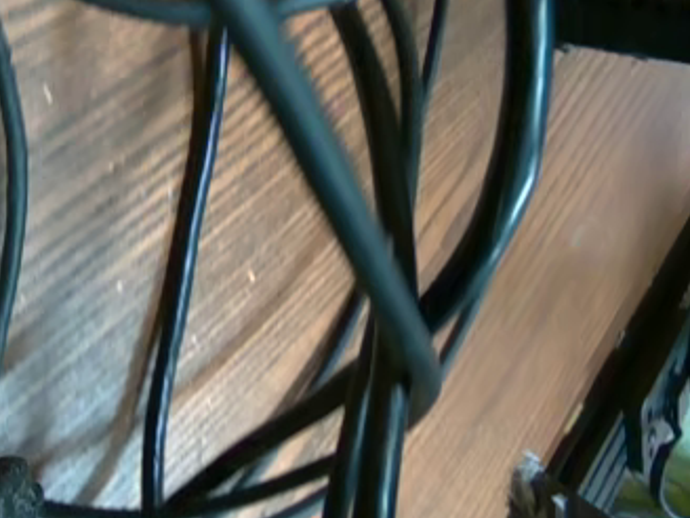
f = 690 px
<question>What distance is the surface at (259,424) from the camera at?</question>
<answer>7.4 inches</answer>
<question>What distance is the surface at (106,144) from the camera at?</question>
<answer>5.2 inches</answer>
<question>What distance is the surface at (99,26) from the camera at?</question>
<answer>5.0 inches</answer>
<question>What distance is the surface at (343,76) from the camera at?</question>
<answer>7.2 inches</answer>
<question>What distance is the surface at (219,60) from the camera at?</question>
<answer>5.9 inches</answer>
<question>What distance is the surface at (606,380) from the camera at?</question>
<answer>16.0 inches</answer>
